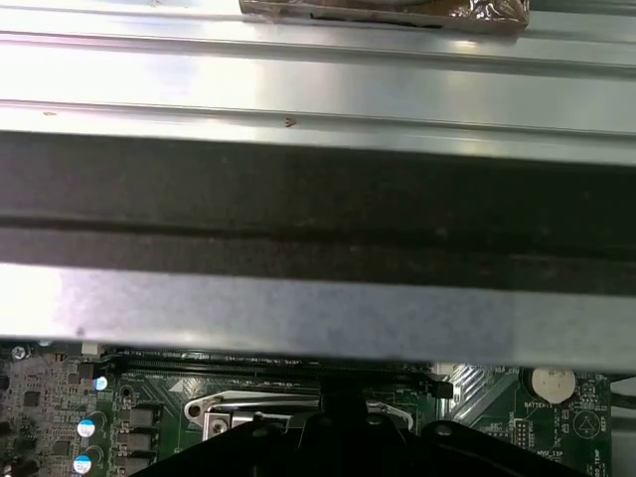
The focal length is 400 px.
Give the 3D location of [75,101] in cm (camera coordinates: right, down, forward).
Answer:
(-13.5, -7.9, 21.8)

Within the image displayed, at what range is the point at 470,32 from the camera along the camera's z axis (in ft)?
0.72

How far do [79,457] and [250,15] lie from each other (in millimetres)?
236

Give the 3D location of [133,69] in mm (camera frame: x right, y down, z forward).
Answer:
(-103, -98, 220)

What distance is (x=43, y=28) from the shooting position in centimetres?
22.1

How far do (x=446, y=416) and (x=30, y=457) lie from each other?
18.8 centimetres

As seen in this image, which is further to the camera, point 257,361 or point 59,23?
point 59,23

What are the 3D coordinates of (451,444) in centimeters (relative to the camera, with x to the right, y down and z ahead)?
(3.5, 5.2, 10.1)

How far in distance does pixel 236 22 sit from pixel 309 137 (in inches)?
3.08

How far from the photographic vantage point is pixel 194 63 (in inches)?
8.69

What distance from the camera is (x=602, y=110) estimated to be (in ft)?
0.71

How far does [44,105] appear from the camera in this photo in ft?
0.72

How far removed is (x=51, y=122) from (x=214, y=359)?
0.16 m

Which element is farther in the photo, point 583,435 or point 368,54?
point 368,54

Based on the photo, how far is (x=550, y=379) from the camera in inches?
6.86

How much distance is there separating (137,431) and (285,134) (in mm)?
164

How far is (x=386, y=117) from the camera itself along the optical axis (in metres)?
0.22

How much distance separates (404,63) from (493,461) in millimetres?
200

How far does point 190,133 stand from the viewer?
22.0cm

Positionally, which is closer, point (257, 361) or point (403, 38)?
point (257, 361)

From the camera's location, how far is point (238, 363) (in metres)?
0.18
